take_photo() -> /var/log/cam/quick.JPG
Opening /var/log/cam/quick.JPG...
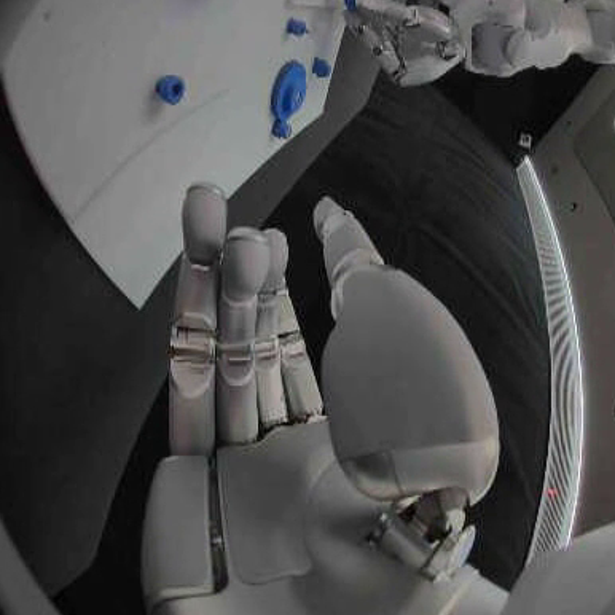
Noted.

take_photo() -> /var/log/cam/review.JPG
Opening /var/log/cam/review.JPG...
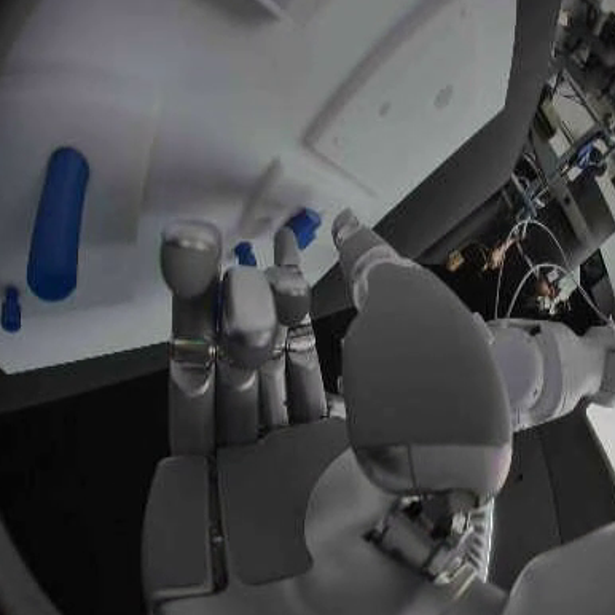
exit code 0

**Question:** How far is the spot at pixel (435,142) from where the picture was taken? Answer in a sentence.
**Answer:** The spot at pixel (435,142) sits about 142 mm away.

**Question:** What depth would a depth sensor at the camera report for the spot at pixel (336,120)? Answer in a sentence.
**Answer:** I'd estimate 96 mm.

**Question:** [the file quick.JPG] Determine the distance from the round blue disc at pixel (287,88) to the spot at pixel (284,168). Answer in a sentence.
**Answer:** My estimate is 162 mm.

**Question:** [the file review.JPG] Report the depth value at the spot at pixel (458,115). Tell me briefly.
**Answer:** Depth: 117 mm.

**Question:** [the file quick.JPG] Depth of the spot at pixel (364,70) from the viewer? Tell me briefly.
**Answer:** Estimated at 408 mm.

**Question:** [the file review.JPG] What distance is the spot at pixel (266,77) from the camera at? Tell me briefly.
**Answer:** Estimated at 66 mm.

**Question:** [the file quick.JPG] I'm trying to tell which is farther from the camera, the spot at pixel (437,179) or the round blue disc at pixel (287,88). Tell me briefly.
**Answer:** Looks like the spot at pixel (437,179).

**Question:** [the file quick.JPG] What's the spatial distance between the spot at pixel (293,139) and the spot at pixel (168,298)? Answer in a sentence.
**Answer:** They're about 274 mm apart.

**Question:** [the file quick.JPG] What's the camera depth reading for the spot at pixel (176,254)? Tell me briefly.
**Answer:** Roughly 195 mm from the viewpoint.

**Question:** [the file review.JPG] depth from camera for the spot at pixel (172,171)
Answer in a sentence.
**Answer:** The depth is 78 mm.

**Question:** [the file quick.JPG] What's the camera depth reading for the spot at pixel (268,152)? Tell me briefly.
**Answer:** Roughly 258 mm from the viewpoint.

